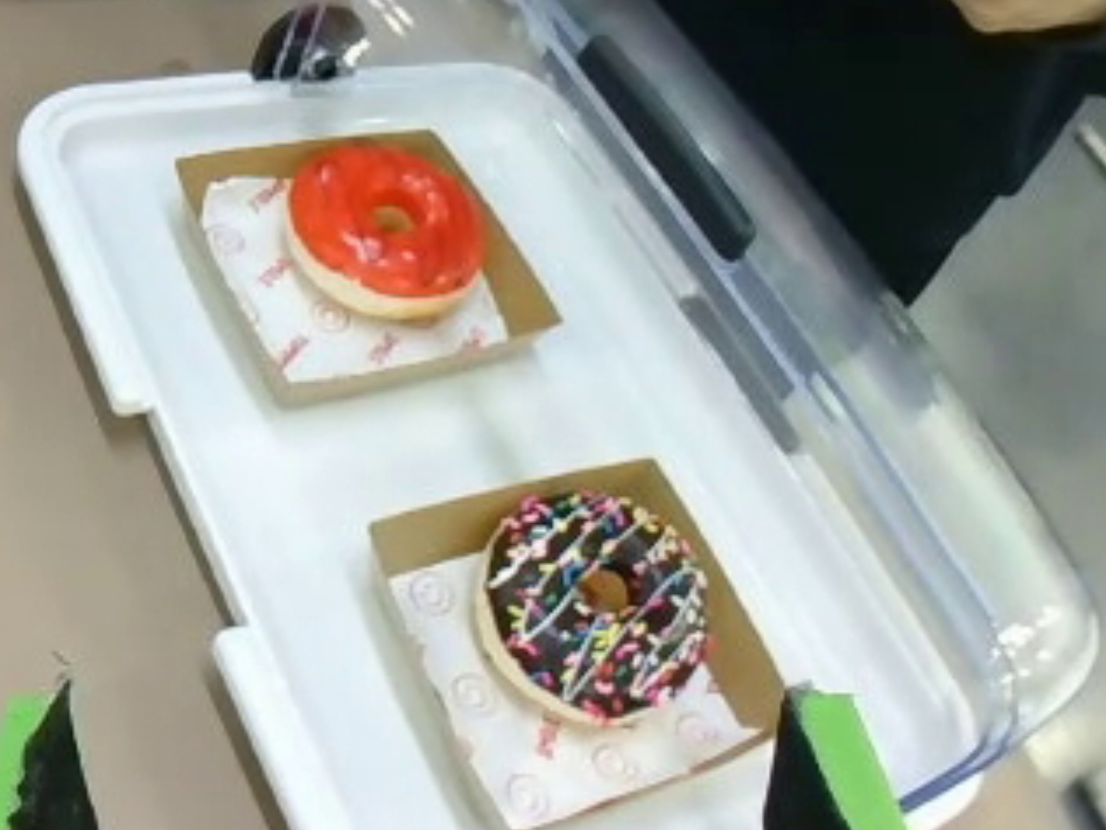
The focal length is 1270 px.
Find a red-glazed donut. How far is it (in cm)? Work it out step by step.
Location: (386, 236)
Edges: (288, 231), (481, 231)
Apparent size = 481 − 288 = 193 px
True size ≈ 8.9 cm
Depth = focal length × true size ÷ apparent size = 1270 × 8.9 ÷ 193 = 58.6 cm
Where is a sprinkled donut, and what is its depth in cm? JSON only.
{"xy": [596, 590], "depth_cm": 47.5}
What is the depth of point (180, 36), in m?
0.660
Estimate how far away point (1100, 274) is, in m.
2.636
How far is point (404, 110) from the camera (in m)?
0.650
